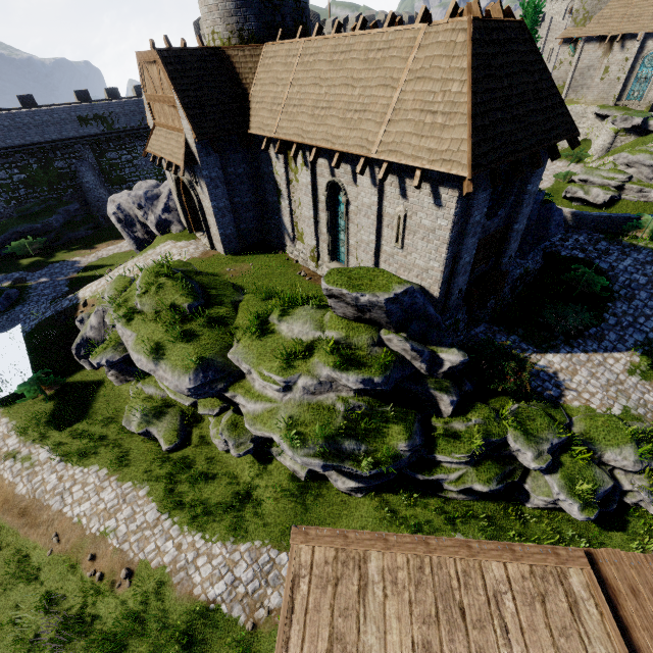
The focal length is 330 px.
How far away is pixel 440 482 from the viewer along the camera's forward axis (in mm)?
11062

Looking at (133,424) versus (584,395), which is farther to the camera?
(133,424)

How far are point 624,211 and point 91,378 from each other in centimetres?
3791

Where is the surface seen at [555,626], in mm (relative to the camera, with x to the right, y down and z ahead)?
(3502, 4594, 4992)

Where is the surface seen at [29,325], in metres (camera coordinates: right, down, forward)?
(-18.26, -0.03, 20.05)

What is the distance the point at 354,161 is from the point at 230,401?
10619 mm

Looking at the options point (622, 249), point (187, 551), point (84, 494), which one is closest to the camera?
point (187, 551)

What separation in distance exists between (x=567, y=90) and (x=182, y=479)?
50393 mm

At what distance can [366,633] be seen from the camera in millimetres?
5039

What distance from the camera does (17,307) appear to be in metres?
22.2

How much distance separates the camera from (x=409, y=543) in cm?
591

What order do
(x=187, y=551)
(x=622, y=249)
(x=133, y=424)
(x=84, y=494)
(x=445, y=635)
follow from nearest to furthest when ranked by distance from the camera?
(x=445, y=635)
(x=187, y=551)
(x=84, y=494)
(x=133, y=424)
(x=622, y=249)

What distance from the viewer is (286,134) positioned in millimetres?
13805

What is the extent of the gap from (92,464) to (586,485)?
59.8ft

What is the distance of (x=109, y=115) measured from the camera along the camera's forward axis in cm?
3397

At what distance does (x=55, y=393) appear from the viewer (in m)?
16.5

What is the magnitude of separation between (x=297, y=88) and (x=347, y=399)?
41.5 feet

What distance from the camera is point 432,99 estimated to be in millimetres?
9406

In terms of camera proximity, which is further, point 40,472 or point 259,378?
point 40,472

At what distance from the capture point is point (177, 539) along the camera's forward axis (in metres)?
11.2

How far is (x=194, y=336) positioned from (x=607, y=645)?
12.7 meters

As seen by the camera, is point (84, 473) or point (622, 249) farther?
point (622, 249)

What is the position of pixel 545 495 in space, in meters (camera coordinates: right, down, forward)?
(7.31, 5.64, 10.90)
